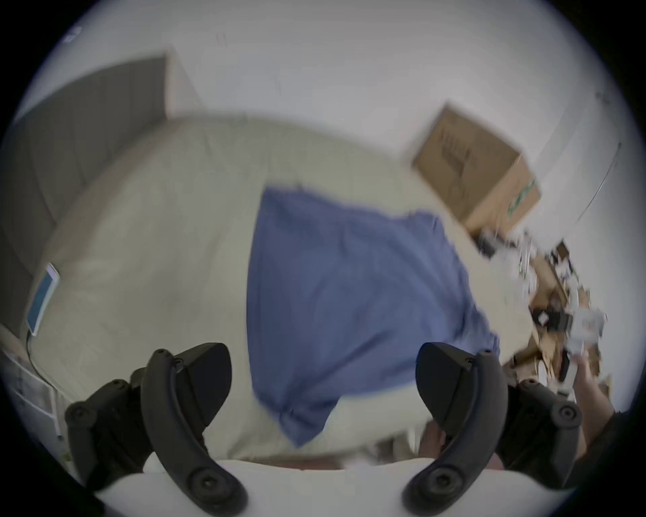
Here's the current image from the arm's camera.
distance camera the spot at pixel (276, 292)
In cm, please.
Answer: 28.7
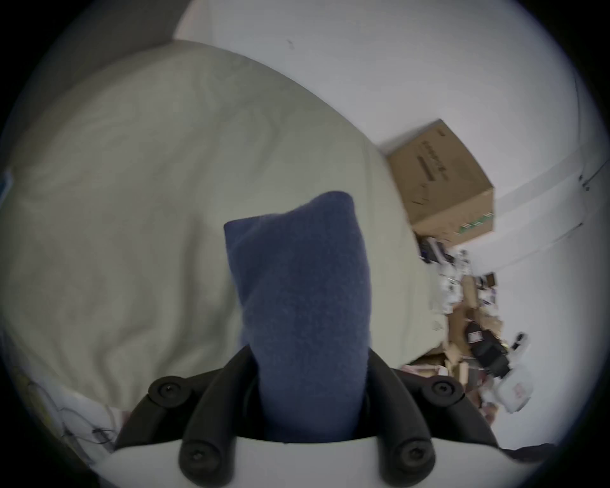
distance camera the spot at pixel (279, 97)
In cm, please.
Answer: 49.1
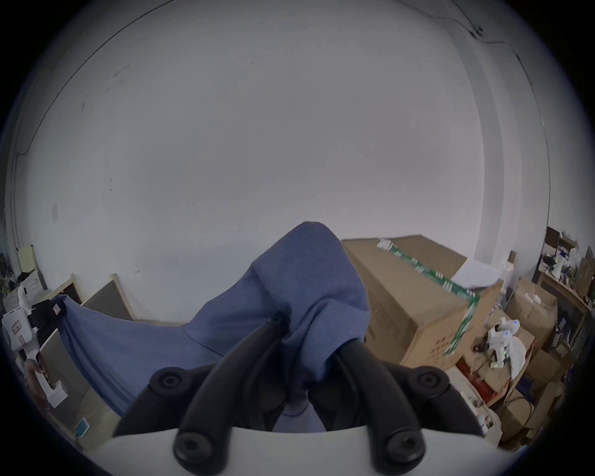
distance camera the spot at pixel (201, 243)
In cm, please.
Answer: 81.3
